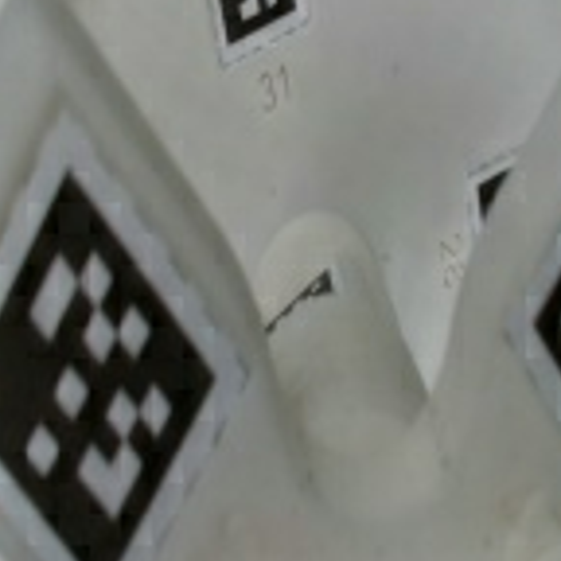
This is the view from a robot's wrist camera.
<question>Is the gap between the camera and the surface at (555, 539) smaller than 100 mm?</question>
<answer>Yes</answer>
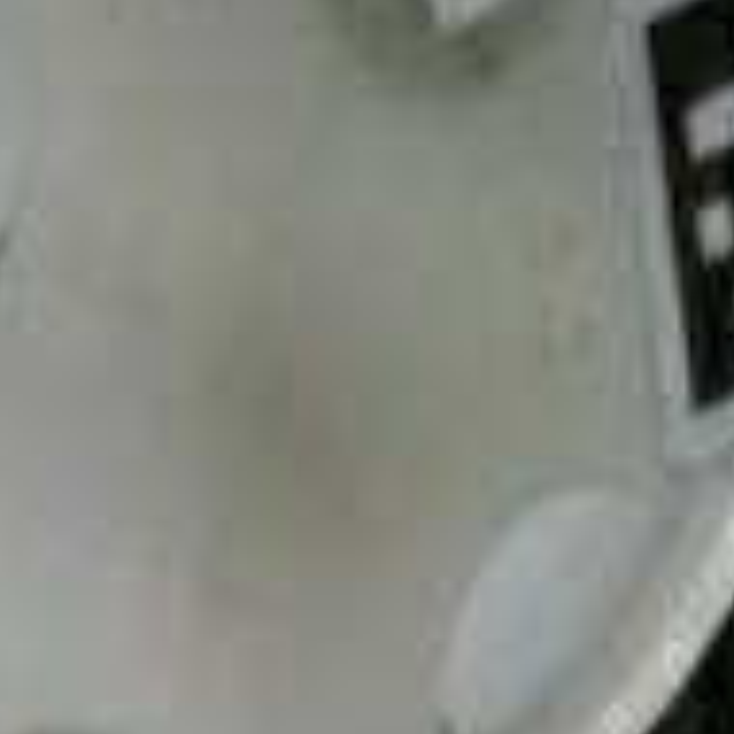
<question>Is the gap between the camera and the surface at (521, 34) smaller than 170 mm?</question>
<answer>Yes</answer>
